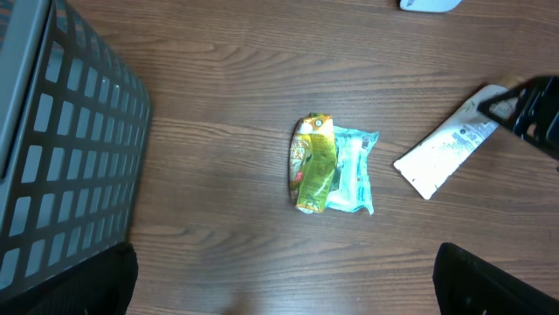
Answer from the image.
Of the spot at pixel (16, 136) and the spot at pixel (328, 220), the one sitting further away is the spot at pixel (328, 220).
The camera is separated from the spot at pixel (195, 53) by 0.439m.
The range from the camera to the spot at pixel (439, 225) is 0.437m.
Measured from the camera, the spot at pixel (403, 142) is 0.441m away.
From the viewpoint of this photo, the spot at pixel (18, 279) is 0.202m away.
